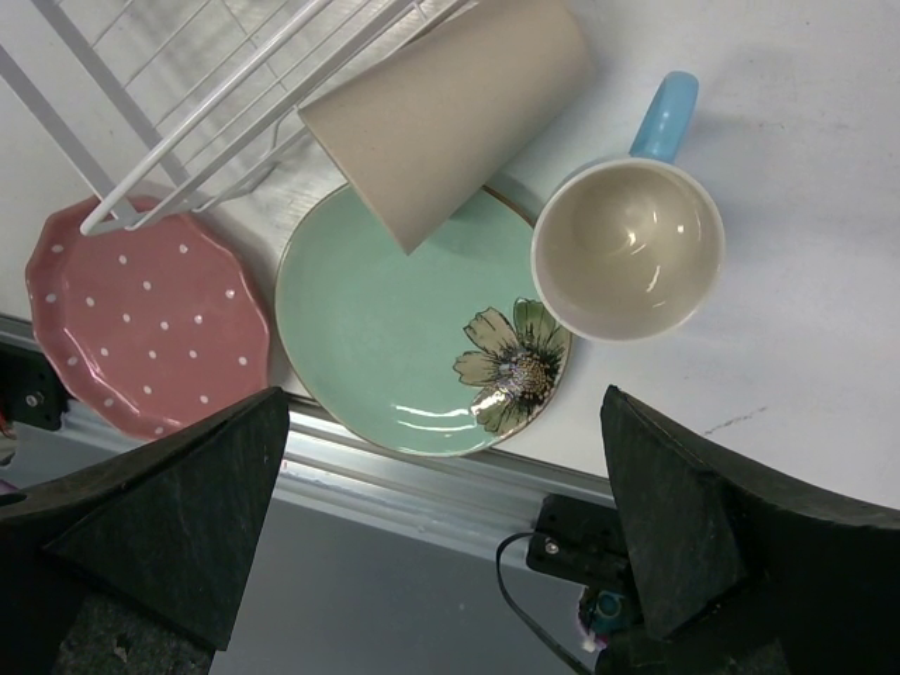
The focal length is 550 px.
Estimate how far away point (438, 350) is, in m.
0.381
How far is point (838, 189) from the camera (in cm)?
30.7
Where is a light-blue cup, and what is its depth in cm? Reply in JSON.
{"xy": [629, 235], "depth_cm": 32.8}
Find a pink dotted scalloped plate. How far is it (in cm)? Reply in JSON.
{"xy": [151, 326], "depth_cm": 41.5}
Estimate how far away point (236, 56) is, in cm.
34.0
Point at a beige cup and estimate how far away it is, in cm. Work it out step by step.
Location: (426, 125)
Edge pixels: (418, 40), (507, 160)
Size in the image = √((507 - 418)² + (160 - 40)²) = 149 px
True size ≈ 6.9 cm
Depth = focal length × true size / size in the image = 550 × 6.9 / 149 = 25.5 cm
